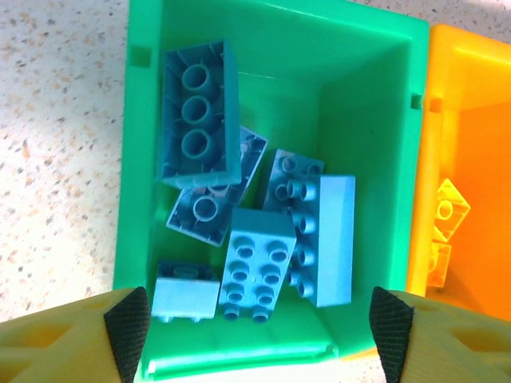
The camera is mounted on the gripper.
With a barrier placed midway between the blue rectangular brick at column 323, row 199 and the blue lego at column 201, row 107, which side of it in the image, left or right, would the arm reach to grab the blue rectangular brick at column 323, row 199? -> right
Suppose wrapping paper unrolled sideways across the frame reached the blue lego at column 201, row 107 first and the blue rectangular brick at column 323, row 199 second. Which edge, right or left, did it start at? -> left
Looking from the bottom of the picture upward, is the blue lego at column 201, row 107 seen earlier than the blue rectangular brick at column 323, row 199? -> no
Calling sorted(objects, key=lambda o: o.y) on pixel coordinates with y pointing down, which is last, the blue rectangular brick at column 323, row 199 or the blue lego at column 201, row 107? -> the blue rectangular brick
